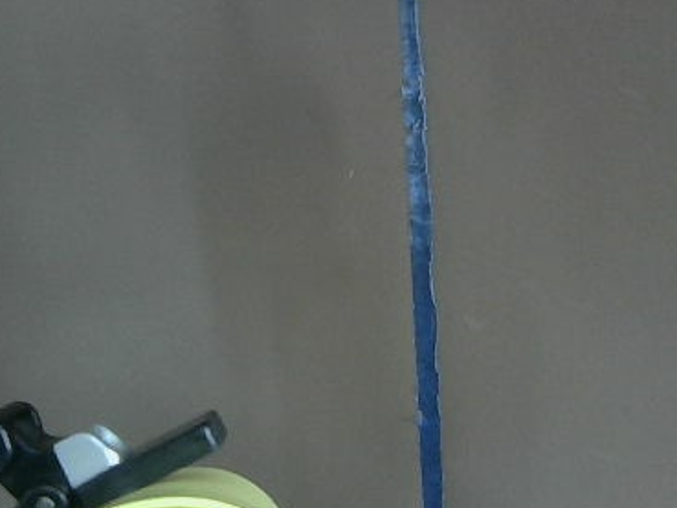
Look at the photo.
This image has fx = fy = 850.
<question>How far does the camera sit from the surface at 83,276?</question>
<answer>About 17 inches.</answer>
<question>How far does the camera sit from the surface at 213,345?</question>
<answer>About 16 inches.</answer>
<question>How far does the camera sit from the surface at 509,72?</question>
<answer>About 12 inches.</answer>
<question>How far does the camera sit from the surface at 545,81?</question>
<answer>About 12 inches.</answer>
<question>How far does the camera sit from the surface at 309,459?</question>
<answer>About 16 inches.</answer>
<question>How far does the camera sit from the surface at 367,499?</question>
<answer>About 16 inches.</answer>
